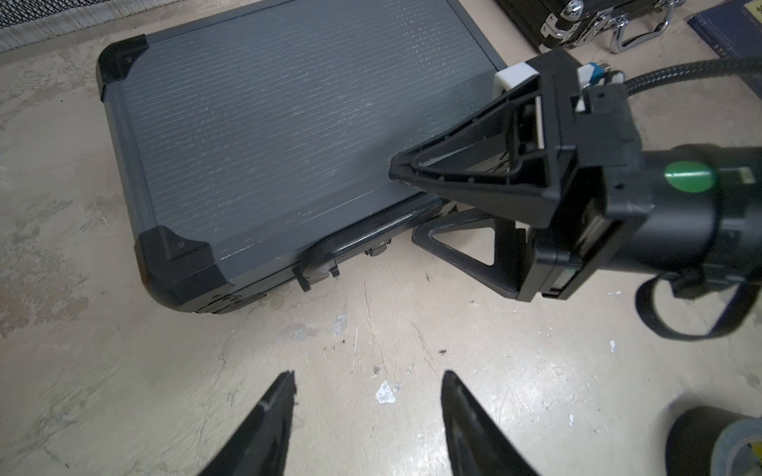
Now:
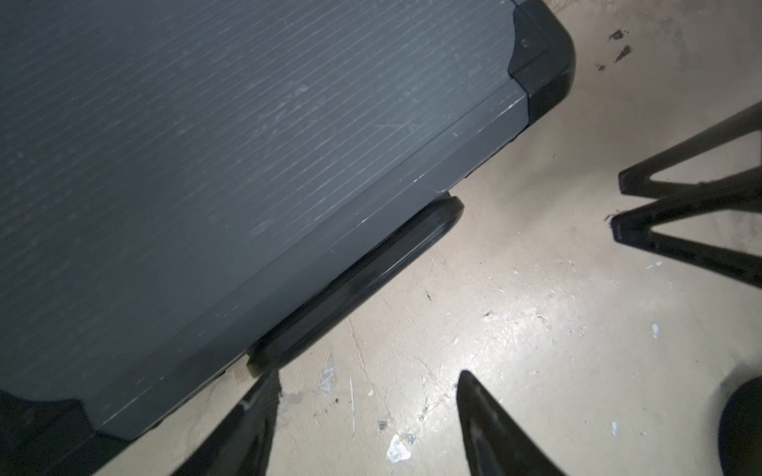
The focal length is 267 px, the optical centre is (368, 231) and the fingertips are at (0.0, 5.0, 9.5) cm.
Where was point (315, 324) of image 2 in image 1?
[351, 243]
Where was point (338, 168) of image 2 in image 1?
[384, 149]
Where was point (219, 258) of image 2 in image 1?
[306, 183]
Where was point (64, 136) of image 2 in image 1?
[231, 103]
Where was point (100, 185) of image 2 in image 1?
[245, 132]
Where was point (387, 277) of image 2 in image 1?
[401, 224]
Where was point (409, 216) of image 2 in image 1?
[423, 190]
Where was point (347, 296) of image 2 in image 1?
[374, 226]
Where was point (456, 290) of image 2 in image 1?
[450, 278]
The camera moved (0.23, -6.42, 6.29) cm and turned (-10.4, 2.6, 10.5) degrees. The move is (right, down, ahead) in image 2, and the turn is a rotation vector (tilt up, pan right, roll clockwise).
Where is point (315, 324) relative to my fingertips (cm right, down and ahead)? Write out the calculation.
Match in image 1: (351, 243)
Lens distortion: small
Corrected for the turn = (351, 243) rotated by (10.4, -2.6, -10.5) degrees = (337, 199)
Shift in y = 199 - 324 = -125 px
Pixels from centre = 199 - 231 = -32 px
Depth = (focal length · move down - pixels from centre · move ahead) / shift = (267 · (-6.42) - (-32) · 6.29) / (-125) = (-1714.14 - (-201.28)) / (-125) = -1512.86 / (-125) = 12.1 cm
Right of the camera ≈ -2.4 cm
Down from the camera ≈ 3.9 cm
Offset = (right, down, depth) - fingertips = (-2.4, 3.9, 12.1) - (0.0, 5.0, 9.5) = (-2.4, -1.1, 2.6) cm
If I closed now, would that point be between the fingertips? no
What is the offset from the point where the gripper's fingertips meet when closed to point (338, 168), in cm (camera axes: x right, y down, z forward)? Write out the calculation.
Match in image 1: (384, 149)
Lens distortion: small
Corrected for the turn = (384, 149) rotated by (10.4, -2.6, -10.5) degrees = (352, 92)
Shift in y = 92 - 168 = -76 px
Pixels from centre = 92 - 231 = -139 px
Depth = (focal length · move down - pixels from centre · move ahead) / shift = (267 · (-6.42) - (-139) · 6.29) / (-76) = (-1714.14 - (-874.31)) / (-76) = -839.83 / (-76) = 11.1 cm
Right of the camera ≈ -1.3 cm
Down from the camera ≈ -2.4 cm
Offset = (right, down, depth) - fingertips = (-1.3, -2.4, 11.1) - (0.0, 5.0, 9.5) = (-1.3, -7.4, 1.6) cm
If I closed now, would that point be between the fingertips? no
